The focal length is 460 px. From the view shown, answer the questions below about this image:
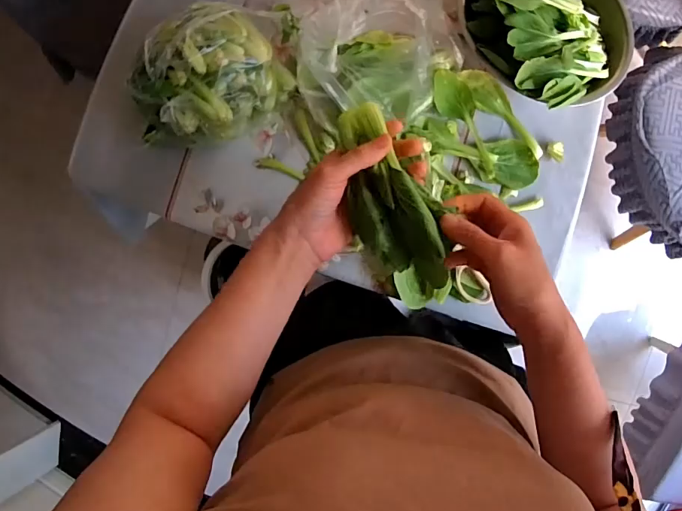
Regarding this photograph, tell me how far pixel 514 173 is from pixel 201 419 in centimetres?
49.2

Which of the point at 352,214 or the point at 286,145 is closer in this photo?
the point at 352,214

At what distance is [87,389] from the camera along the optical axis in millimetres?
1440

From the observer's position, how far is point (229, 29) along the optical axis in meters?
0.525

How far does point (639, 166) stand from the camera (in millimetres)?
905

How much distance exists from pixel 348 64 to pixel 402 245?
239 millimetres

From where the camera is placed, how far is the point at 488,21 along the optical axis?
20.50 inches

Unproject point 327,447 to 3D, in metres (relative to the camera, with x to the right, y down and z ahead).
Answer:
(-0.010, 0.127, 0.286)

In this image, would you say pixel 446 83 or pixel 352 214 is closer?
pixel 352 214

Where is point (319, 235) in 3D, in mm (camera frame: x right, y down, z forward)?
(-19, -18, 420)

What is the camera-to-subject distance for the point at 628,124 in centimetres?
96.1

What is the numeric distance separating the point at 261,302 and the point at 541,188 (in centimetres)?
42.7

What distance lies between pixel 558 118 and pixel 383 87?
26.9cm

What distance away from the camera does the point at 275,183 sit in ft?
2.071

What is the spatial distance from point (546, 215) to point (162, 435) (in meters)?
0.541

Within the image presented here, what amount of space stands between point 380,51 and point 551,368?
17.99 inches

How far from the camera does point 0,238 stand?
52.24 inches

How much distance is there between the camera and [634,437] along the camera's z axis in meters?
1.096

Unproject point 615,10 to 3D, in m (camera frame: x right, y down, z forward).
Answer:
(0.397, -0.348, 0.513)

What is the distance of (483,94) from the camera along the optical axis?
1.957ft
